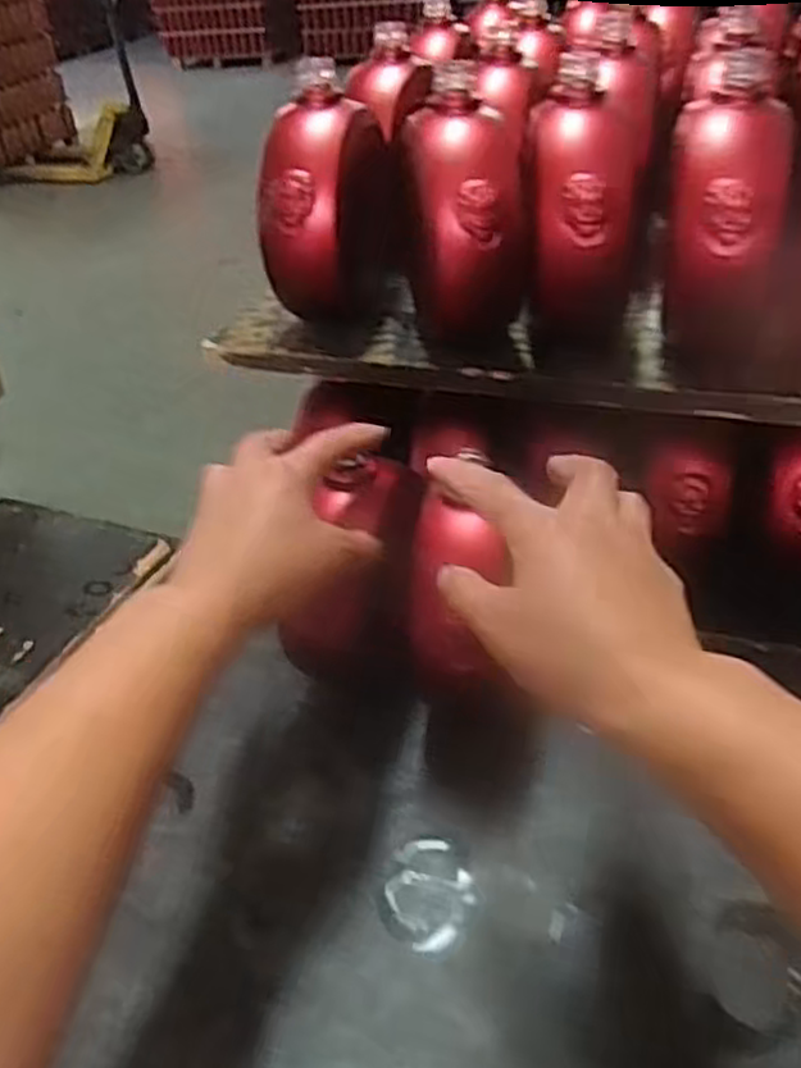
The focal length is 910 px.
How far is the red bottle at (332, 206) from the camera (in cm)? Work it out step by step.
Edge pixels: (323, 57), (323, 322)
Real span ≈ 17.6 cm
Apparent span = 322 - 57 = 265 px
Depth = focal length · real span / apparent span = 910 · 17.6 / 265 = 60.4 cm
